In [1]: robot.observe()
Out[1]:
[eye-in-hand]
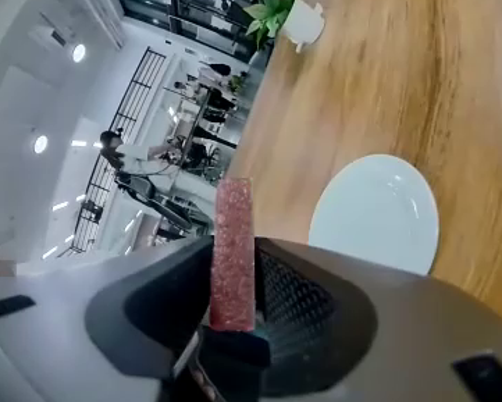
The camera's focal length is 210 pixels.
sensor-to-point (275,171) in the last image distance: 1.6 ft
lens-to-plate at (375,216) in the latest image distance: 0.7 ft
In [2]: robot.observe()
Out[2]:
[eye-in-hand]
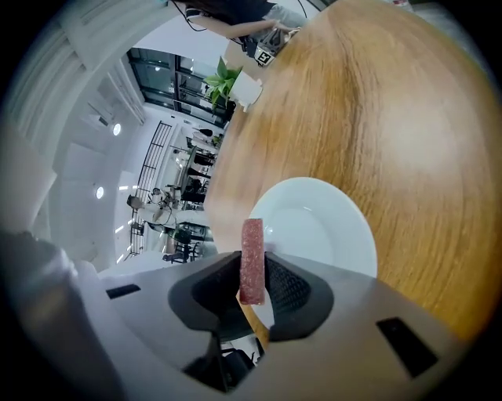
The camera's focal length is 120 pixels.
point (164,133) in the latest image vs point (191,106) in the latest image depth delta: 2.6 ft
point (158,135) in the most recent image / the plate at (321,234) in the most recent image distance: 25.1 ft
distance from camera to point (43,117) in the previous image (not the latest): 14.0 ft
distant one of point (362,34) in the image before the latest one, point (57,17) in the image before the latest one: point (57,17) in the image before the latest one
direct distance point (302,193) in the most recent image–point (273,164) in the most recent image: 0.3 ft
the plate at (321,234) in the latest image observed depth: 0.3 ft
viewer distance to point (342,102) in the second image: 0.3 ft
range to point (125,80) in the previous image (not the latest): 16.9 ft
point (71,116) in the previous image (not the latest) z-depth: 16.0 ft
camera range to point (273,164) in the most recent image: 0.6 ft
